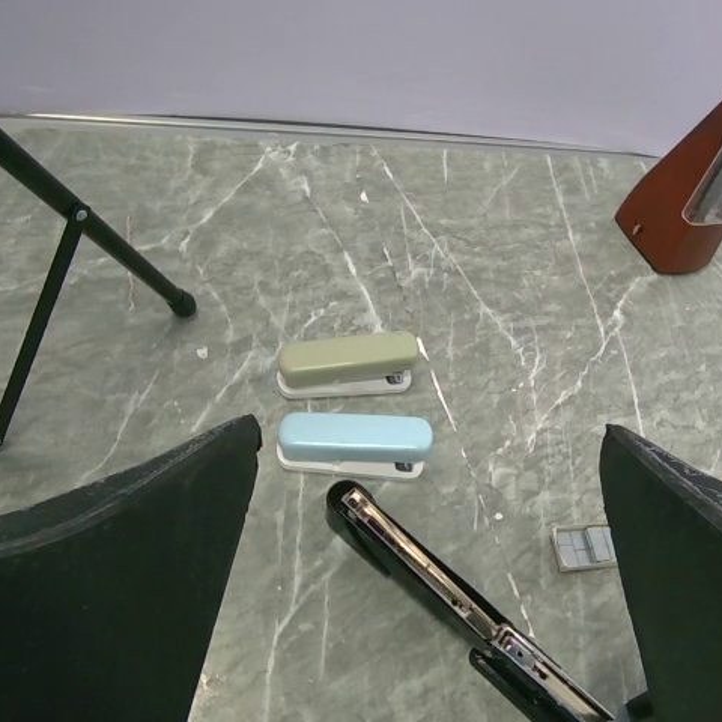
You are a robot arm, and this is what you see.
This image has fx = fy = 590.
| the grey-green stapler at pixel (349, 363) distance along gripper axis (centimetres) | 20 |
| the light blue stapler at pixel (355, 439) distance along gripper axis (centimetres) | 13 |
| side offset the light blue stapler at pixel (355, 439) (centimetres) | left: 6 |
